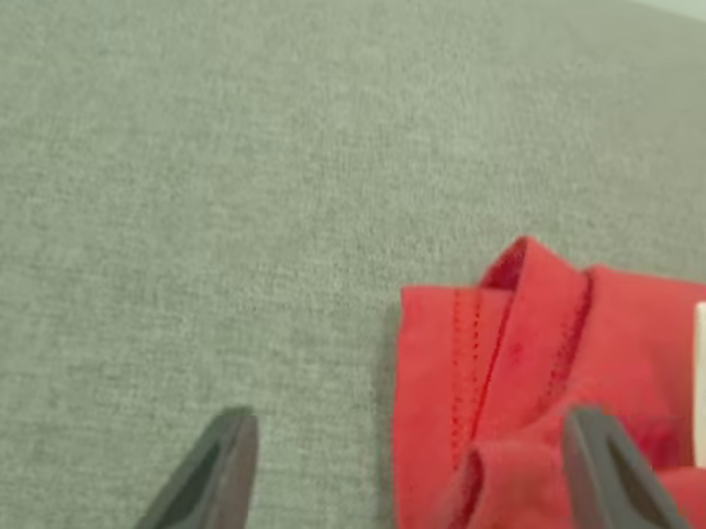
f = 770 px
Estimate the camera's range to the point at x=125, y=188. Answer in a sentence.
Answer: Measured from the camera, the point at x=125, y=188 is 18.8 cm away.
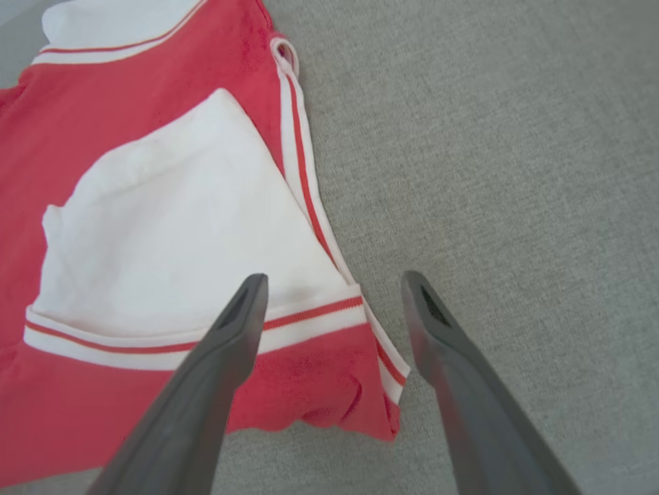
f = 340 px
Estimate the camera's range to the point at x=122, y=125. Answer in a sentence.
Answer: Measured from the camera, the point at x=122, y=125 is 19.3 cm away.
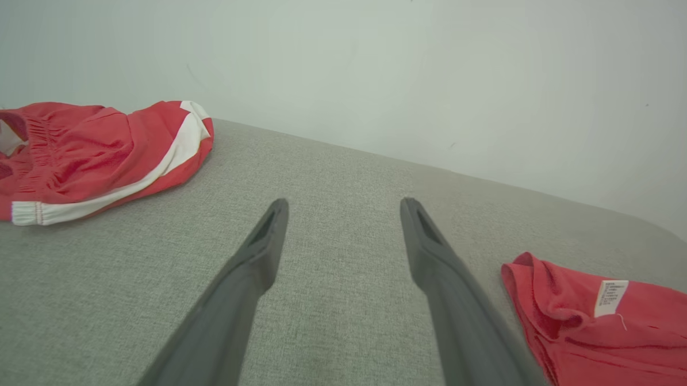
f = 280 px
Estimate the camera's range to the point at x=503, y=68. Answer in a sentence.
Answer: Measured from the camera, the point at x=503, y=68 is 54.9 cm away.
